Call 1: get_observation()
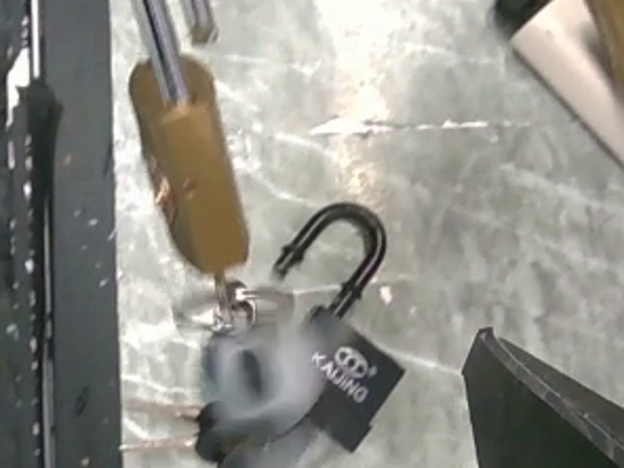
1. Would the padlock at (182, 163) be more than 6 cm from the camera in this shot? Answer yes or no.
Yes
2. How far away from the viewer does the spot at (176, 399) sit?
Approximately 40.4 cm
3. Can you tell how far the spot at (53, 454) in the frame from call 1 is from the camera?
Approximately 39.9 cm
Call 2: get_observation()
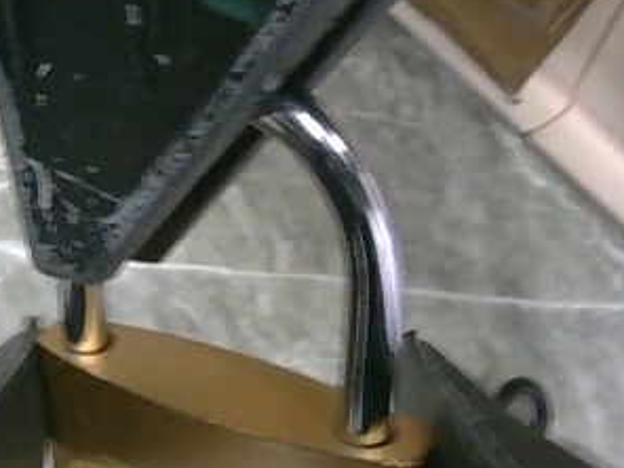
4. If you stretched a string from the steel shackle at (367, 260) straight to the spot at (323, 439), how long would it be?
Approximately 2.7 cm
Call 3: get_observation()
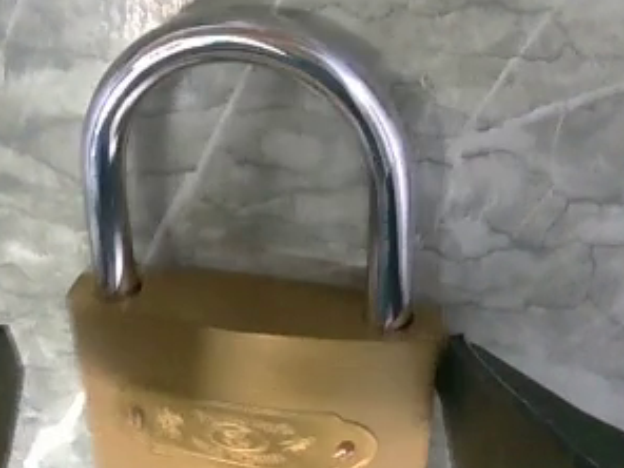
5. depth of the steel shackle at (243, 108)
Approximately 13.8 cm
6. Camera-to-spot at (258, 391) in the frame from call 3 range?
Approximately 13.8 cm
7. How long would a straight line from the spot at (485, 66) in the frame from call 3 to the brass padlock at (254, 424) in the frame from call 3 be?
Approximately 6.9 cm
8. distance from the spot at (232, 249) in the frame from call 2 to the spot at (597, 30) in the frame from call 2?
Approximately 20.0 cm
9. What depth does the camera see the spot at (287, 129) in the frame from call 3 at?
Approximately 13.7 cm
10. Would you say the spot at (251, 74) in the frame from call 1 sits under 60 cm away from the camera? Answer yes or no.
Yes
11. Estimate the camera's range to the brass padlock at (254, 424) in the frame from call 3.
Approximately 14.0 cm
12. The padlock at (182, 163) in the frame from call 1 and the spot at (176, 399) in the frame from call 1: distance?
Approximately 30.8 cm
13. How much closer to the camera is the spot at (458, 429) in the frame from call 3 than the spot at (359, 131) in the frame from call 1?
29.2 cm
